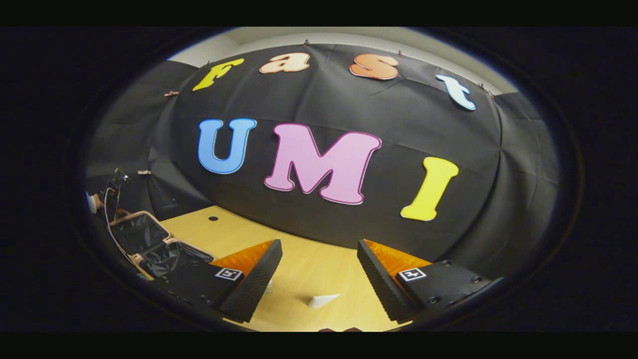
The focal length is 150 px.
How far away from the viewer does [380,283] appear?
0.076 m

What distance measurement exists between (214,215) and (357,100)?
899 millimetres

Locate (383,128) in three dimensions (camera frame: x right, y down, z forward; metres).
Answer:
(0.214, -0.241, 0.431)

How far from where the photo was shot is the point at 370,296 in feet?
1.173

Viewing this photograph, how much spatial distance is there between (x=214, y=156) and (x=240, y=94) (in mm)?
371

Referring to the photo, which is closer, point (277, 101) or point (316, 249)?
point (277, 101)

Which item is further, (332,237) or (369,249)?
(332,237)

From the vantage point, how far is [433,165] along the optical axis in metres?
0.422

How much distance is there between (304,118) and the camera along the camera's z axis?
47.0 cm

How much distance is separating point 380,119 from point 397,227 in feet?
1.552

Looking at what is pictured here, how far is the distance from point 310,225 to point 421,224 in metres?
0.489

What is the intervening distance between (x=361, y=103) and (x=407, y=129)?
193mm

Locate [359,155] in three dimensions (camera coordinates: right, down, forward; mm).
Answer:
(134, -137, 479)

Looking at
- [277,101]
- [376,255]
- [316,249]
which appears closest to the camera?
[376,255]

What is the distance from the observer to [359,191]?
525mm

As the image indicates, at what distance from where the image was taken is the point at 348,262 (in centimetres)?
55.9

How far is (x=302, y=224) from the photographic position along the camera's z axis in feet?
2.091

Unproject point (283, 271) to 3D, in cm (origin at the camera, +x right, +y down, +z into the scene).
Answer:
(-12.2, 31.2, 43.8)

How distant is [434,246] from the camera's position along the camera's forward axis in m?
0.530

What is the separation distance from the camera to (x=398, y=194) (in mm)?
494

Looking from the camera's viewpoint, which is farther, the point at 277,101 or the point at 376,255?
the point at 277,101

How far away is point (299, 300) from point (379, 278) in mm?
391

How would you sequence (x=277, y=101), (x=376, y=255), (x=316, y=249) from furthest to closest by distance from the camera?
(x=316, y=249) > (x=277, y=101) > (x=376, y=255)
